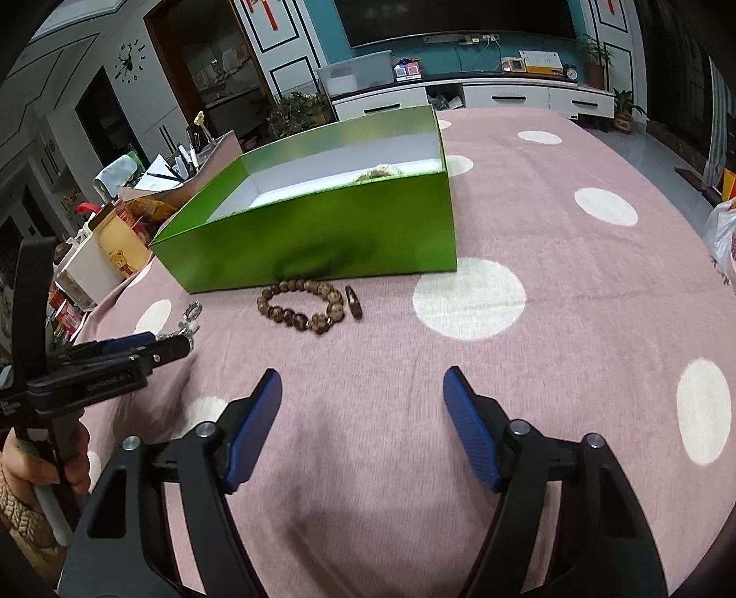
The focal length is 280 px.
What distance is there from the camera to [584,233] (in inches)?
6.79

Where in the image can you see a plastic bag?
(722, 239)

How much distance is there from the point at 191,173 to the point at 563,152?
650 millimetres

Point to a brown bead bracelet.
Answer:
(299, 306)

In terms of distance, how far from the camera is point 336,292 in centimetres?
19.0

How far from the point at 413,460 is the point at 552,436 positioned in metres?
0.068

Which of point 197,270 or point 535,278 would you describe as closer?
point 535,278

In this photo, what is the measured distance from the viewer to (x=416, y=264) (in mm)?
187

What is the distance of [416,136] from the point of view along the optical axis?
0.960 feet

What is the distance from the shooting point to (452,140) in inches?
13.87

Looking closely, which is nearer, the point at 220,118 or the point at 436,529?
the point at 436,529

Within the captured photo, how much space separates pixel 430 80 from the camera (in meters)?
1.323

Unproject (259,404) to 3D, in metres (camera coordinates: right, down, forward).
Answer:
(-0.036, 0.036, 0.088)

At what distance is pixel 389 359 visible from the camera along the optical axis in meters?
0.156

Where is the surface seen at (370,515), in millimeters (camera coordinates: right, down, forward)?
(3, 99, 101)

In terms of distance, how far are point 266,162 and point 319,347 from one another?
29.8 cm

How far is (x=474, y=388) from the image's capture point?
130 millimetres

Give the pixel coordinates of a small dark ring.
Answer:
(353, 301)

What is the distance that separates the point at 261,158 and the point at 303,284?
0.805ft

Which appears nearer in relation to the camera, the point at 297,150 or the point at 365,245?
the point at 365,245
